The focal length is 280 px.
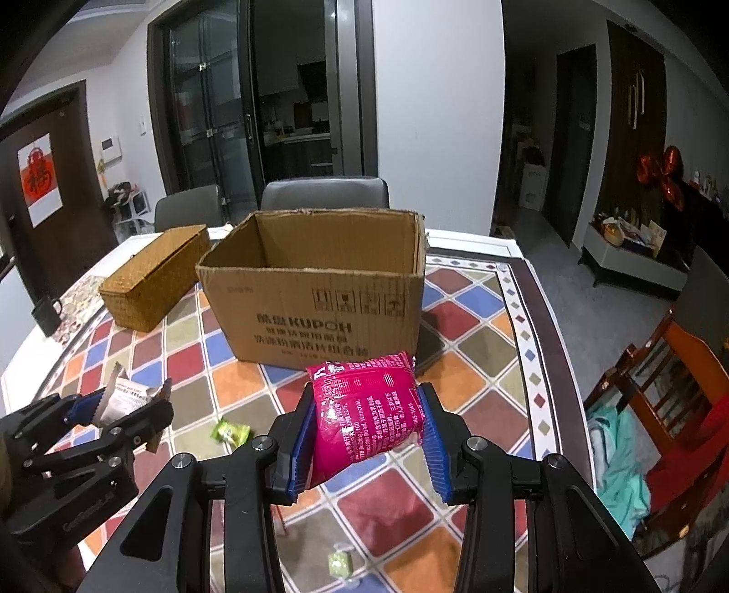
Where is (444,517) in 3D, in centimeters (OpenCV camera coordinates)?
(6.9, 18.3, 19.9)

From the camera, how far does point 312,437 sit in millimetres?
85

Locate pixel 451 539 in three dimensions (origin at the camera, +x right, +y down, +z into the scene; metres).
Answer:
(0.073, 0.198, 0.181)

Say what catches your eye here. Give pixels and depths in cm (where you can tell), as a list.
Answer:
- box (319, 310): 25.7 cm
- pink snack packet (367, 410): 9.5 cm
- wooden chair (675, 410)

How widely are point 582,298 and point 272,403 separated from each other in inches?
82.31

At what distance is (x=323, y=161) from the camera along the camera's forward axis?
3054 millimetres

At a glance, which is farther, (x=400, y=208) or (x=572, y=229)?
(x=572, y=229)

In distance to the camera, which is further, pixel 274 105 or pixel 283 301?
pixel 274 105

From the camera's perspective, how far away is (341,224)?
0.35m

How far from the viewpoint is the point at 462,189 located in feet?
4.05

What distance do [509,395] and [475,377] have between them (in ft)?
0.16

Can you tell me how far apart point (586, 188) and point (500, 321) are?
2468 millimetres

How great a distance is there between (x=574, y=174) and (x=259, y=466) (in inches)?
123.38

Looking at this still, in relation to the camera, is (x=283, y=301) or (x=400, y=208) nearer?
(x=283, y=301)

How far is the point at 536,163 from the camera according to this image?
2580 millimetres

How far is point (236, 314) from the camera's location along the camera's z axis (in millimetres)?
283

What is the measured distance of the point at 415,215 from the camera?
325mm

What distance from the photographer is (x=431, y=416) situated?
88 mm
